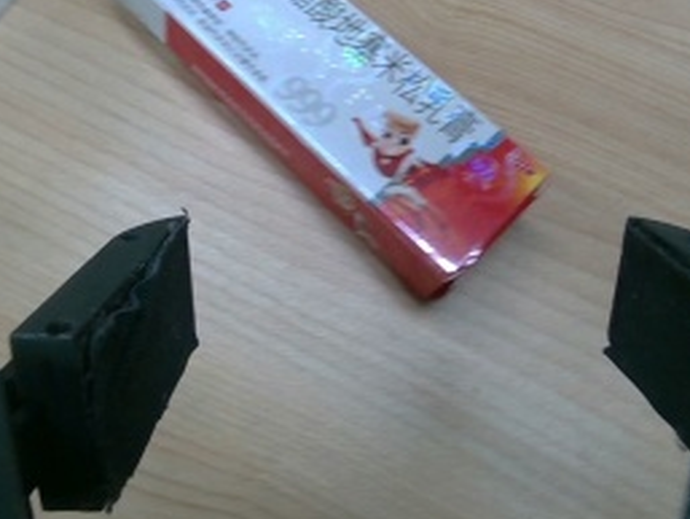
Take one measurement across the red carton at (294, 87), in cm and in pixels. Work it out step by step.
Physical span ≈ 4.3 cm
Opposite edges: (254, 128), (364, 17)
Apparent span = √((364 − 254)² + (128 − 17)²) = 156 px
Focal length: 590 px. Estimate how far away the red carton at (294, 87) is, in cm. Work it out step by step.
Distance = focal length × physical span ÷ apparent span = 590 × 4.3 ÷ 156 = 16.3 cm
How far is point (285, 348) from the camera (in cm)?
15.0
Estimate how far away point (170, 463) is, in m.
0.138
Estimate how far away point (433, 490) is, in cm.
14.1
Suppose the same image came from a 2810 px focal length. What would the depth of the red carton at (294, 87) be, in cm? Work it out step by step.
Distance = focal length × physical span ÷ apparent span = 2810 × 4.3 ÷ 156 = 77.5 cm
